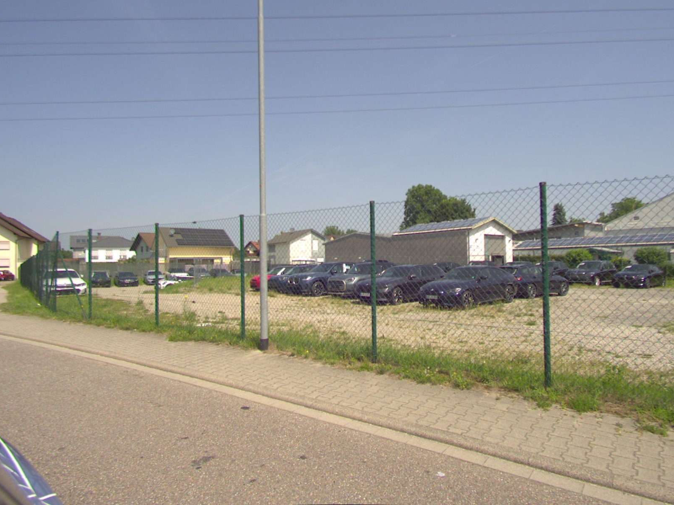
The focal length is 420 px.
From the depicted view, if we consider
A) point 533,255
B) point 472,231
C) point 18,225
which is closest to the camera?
point 472,231

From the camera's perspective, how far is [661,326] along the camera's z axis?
10.5 meters

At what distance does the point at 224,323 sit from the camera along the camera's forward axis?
12444 mm

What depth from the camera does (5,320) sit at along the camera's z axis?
426 inches

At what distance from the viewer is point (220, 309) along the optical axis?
16.6 m

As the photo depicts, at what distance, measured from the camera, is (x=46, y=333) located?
8750 mm

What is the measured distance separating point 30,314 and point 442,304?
12213 mm

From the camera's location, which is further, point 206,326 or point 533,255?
point 533,255

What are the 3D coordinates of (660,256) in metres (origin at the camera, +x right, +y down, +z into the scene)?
(21.84, 0.27, 27.88)

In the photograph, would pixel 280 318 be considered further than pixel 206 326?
Yes

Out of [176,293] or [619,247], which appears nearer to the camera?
[176,293]

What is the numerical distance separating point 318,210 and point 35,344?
232 inches

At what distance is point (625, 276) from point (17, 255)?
82.5 m

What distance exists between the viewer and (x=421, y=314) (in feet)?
45.0

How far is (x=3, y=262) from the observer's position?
2691 inches

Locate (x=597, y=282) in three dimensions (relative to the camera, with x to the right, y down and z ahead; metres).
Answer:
(16.22, 1.80, 25.85)

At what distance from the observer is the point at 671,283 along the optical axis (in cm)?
2625

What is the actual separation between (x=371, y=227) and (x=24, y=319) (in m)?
10.1

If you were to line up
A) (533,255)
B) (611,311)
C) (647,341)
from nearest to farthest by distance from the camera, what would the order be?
(647,341) → (611,311) → (533,255)

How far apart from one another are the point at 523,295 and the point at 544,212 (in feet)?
50.6

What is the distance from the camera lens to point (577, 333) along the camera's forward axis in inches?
374

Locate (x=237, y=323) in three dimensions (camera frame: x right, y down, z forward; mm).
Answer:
(-2915, 2031, 12382)

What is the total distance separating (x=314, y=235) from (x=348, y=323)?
61356mm
